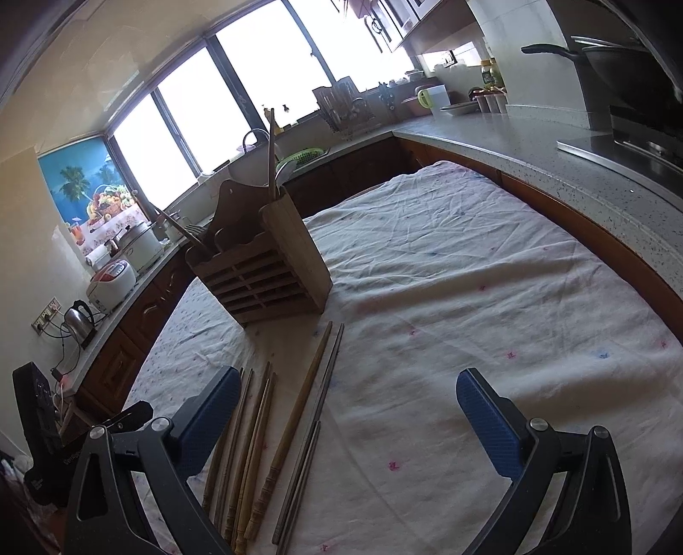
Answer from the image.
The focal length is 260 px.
**Question:** Please tell me the depth of the spot at pixel column 317, row 171 as seen from the camera. Answer in a sentence.
**Answer:** Its depth is about 121.4 centimeters.

**Question:** How much distance lies between the spot at pixel column 154, row 306 and the spot at pixel column 372, row 276, point to point? Tell me briefly.
**Answer:** 130.4 centimeters or so.

**Question:** How far back is the spot at pixel column 203, row 217 relative to the spot at pixel column 447, row 279, as seen by the camera? Answer in a sentence.
**Answer:** Depth difference is 157.7 centimeters.

**Question:** How far is the spot at pixel column 238, row 252 from the spot at pixel column 447, row 279? Answer in a sentence.
**Answer:** They're about 22.2 centimeters apart.

**Question:** Which is nearer to us in this shot, the spot at pixel column 238, row 252 or the spot at pixel column 225, row 336? Answer in a sentence.
**Answer:** The spot at pixel column 238, row 252 is nearer the lens.

**Question:** What's the depth of the spot at pixel column 372, row 276 in this frame? Tell me briefly.
**Answer:** About 32.0 centimeters from the camera.

**Question:** How far is the spot at pixel column 154, row 306 from me, looking through this camera? Tell me briefly.
**Answer:** 110.7 centimeters, roughly.

